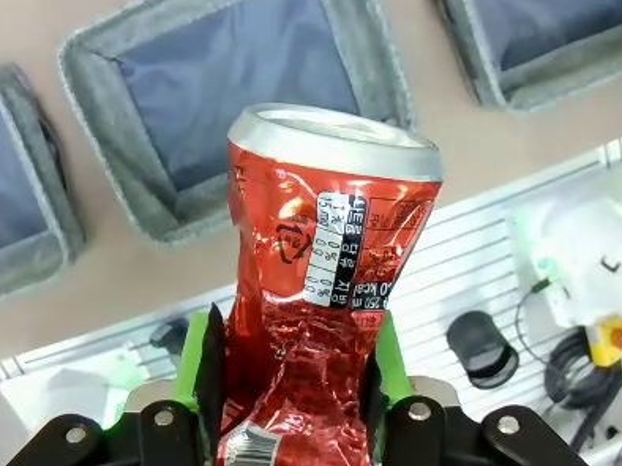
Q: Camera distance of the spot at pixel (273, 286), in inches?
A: Maybe 4.7 in.
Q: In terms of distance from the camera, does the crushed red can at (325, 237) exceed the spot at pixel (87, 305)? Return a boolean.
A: false
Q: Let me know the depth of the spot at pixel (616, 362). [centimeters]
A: It's 89.8 cm away.
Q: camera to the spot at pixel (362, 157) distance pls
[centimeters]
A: The spot at pixel (362, 157) sits about 10.5 cm away.
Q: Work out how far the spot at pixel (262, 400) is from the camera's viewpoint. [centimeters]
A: Roughly 13.0 cm from the viewpoint.
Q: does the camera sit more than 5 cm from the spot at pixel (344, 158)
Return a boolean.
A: true
